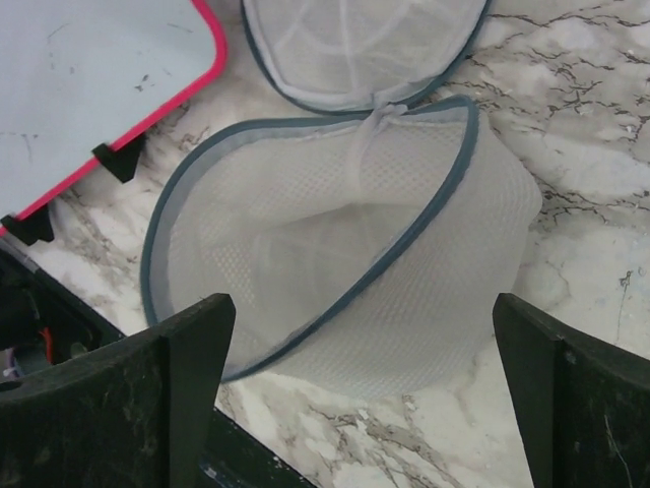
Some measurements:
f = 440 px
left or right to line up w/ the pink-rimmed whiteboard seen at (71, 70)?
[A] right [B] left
[B]
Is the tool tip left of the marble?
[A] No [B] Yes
[B]
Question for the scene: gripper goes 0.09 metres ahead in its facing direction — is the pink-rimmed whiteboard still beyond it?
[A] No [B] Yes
[B]
